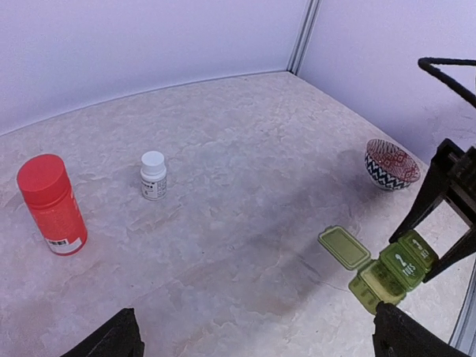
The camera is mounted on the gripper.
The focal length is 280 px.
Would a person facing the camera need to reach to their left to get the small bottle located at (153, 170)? No.
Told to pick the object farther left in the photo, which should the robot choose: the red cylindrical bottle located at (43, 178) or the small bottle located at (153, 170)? The red cylindrical bottle.
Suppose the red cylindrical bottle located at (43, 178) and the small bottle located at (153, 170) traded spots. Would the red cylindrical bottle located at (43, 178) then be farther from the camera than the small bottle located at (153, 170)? Yes.
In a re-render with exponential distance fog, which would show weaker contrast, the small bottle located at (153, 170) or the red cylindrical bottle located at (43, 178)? The small bottle.
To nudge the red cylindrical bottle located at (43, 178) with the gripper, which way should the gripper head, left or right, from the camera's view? Left.
